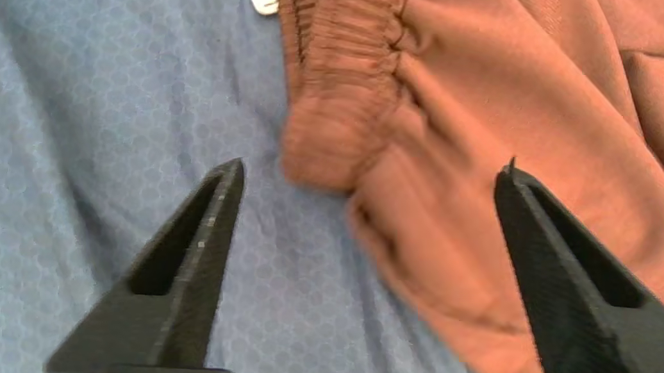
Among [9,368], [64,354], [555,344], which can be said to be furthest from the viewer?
[9,368]

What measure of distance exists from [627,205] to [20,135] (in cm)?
26.6

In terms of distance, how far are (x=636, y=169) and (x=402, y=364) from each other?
14.5 centimetres

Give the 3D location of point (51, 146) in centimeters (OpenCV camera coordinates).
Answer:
(-10.9, -1.5, 16.2)

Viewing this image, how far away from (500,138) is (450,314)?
0.276 feet

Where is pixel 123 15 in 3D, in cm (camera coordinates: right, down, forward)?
(-8.7, -7.1, 17.4)

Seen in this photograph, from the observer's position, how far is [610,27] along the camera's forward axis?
0.711 feet

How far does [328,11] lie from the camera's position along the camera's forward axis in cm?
17.9

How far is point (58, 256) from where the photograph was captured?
0.16 m

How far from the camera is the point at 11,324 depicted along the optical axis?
15.3cm

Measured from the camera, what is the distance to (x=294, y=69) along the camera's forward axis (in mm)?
182

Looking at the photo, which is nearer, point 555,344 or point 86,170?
point 555,344

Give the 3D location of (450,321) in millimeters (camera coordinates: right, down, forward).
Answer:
(54, 61, 188)

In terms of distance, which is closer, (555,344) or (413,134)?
(555,344)

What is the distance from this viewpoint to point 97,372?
60mm

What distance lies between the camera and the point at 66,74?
0.17 m

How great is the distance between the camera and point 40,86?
164 mm

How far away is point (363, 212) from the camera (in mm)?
187

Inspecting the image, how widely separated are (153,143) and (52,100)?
1.58 inches

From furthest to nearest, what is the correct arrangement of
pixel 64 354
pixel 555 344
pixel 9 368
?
pixel 9 368
pixel 555 344
pixel 64 354

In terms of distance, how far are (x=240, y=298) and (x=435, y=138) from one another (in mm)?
110

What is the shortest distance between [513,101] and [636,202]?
0.260 feet

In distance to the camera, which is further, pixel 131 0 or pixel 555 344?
pixel 131 0
